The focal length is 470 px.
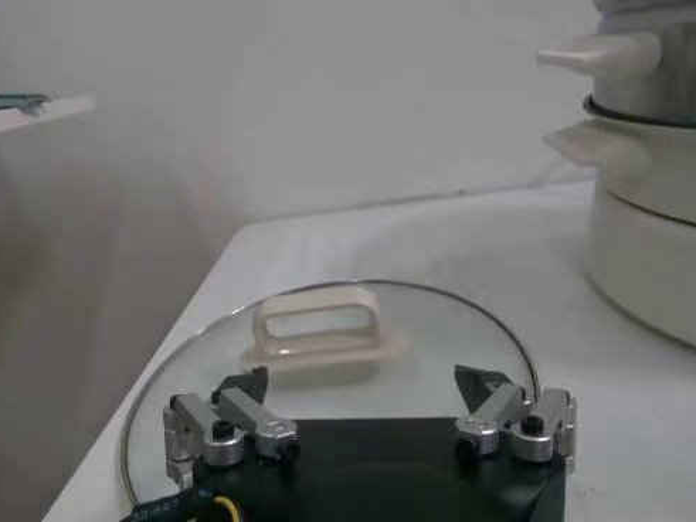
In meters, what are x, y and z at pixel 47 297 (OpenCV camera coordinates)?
(-0.490, 0.059, 0.744)

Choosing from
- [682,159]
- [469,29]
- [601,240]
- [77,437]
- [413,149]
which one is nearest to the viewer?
[682,159]

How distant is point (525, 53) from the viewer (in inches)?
23.09

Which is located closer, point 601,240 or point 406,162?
point 601,240

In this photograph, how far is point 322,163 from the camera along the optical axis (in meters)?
0.65

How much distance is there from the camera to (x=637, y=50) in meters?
0.27

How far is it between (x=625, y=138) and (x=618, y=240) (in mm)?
79

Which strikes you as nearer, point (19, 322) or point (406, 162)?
point (406, 162)

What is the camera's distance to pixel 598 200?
36.8 centimetres

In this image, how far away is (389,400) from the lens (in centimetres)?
31.1

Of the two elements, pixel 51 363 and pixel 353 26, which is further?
pixel 51 363

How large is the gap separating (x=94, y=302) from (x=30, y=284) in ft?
0.34

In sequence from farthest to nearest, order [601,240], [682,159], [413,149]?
[413,149], [601,240], [682,159]

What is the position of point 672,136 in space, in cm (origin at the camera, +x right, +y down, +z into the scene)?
(18.8, -7.2, 27.2)

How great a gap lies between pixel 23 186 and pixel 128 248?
0.17 meters

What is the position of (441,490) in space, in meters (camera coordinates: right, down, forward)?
(0.026, 0.063, 0.128)

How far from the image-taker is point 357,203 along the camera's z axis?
2.219 feet

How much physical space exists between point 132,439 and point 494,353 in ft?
0.85

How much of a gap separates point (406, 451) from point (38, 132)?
0.71 meters

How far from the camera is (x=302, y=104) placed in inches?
24.40

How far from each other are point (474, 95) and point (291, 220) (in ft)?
0.98

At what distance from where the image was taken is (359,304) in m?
0.30

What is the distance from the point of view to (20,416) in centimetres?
85.4
